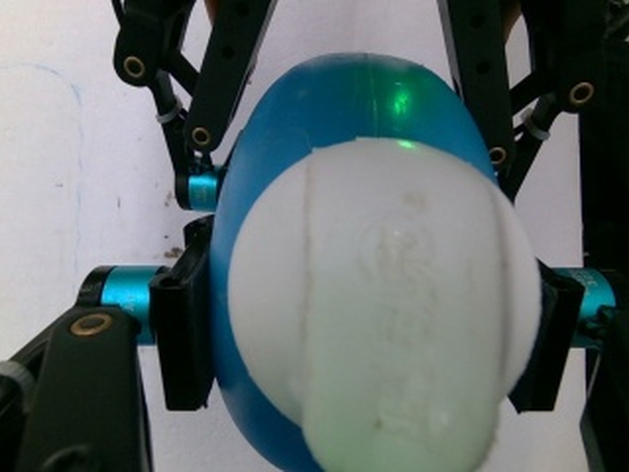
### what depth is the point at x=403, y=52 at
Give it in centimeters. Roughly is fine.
It's 26cm away.

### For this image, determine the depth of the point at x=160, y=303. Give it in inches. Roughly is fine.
It's roughly 3in from the lens.

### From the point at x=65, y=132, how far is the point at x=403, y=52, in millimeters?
Best guess: 212mm.

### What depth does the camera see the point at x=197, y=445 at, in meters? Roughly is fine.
About 0.25m.

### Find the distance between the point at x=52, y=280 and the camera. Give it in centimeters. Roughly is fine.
I'd estimate 25cm.

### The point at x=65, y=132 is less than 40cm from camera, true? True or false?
True

